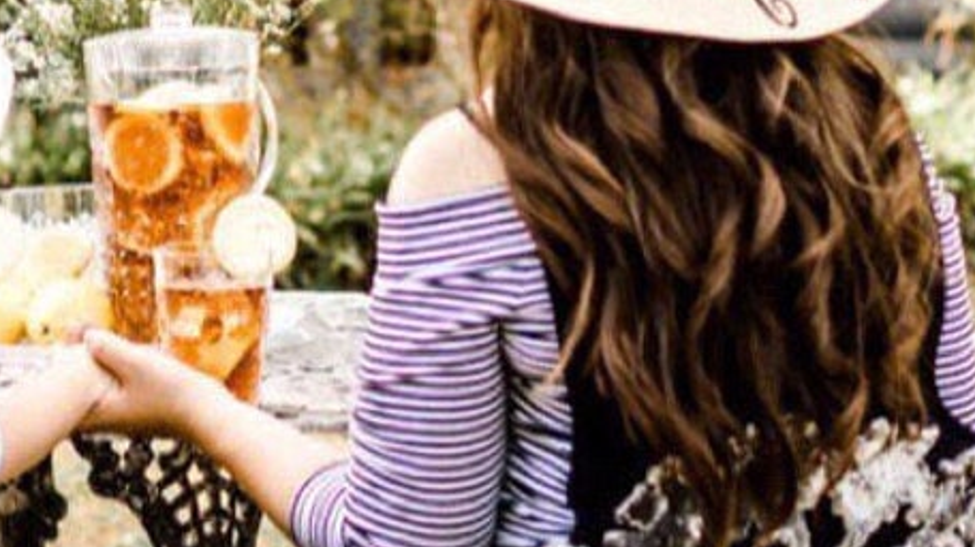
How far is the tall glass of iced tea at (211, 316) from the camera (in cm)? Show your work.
Endpoints: (159, 251), (254, 401)
Physical size ≈ 19.8 cm
Size in the image = √((254 − 159)² + (401 − 251)²) = 178 px
Focal length ≈ 2800 px
Distance from the camera = focal length × physical size ÷ size in the image = 2800 × 19.8 ÷ 178 = 311.5 cm
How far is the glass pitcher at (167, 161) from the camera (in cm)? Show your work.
Endpoints: (125, 30), (152, 343)
Physical size ≈ 35.8 cm
Size in the image = √((152 − 125)² + (343 − 30)²) = 314 px
Distance from the camera = focal length × physical size ÷ size in the image = 2800 × 35.8 ÷ 314 = 319.2 cm
